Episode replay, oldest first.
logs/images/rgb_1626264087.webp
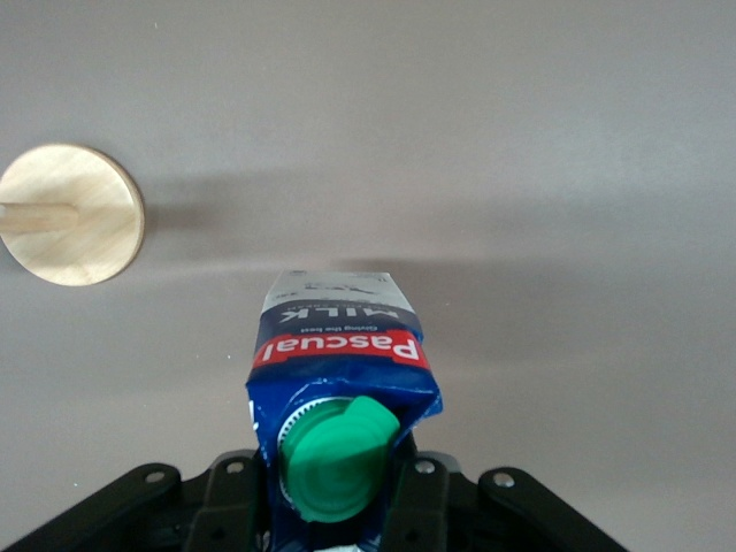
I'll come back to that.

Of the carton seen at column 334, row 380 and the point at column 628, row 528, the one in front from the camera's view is the carton seen at column 334, row 380.
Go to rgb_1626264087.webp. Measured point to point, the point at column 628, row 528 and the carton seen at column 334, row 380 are 20.3 inches apart.
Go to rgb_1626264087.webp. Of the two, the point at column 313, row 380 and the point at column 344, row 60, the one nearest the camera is the point at column 313, row 380.
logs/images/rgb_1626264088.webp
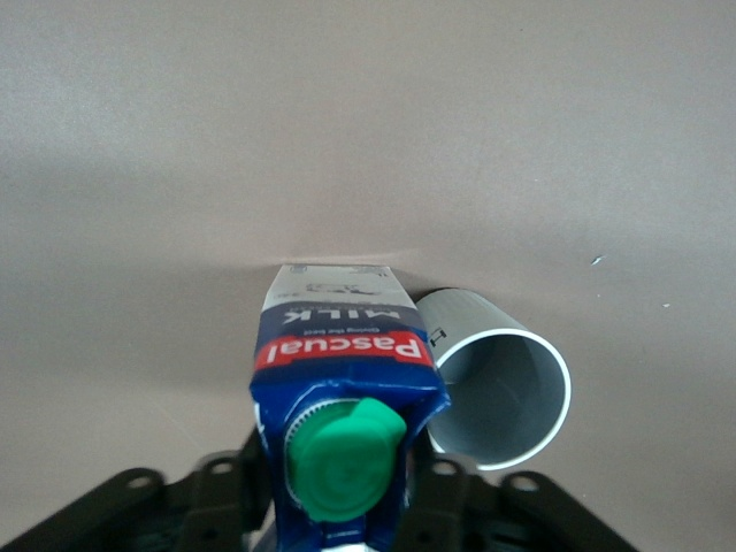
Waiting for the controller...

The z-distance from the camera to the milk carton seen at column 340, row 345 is 5.6 inches.
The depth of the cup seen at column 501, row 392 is 11.6 inches.
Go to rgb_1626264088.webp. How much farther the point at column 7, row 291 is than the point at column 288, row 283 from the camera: 3.2 inches.
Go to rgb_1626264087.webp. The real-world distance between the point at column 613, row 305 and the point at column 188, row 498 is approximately 16.9 inches.
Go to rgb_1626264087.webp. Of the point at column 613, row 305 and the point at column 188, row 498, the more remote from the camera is the point at column 613, row 305.
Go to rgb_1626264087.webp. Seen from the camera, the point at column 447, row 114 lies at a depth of 15.7 inches.
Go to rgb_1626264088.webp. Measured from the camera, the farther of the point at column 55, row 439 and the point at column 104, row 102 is the point at column 55, row 439.
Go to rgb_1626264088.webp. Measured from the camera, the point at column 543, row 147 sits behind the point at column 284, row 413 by 7.0 inches.
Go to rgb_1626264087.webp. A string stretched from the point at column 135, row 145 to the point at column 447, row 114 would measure 11.0 inches.
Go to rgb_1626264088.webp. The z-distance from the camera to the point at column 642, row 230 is 12.7 inches.
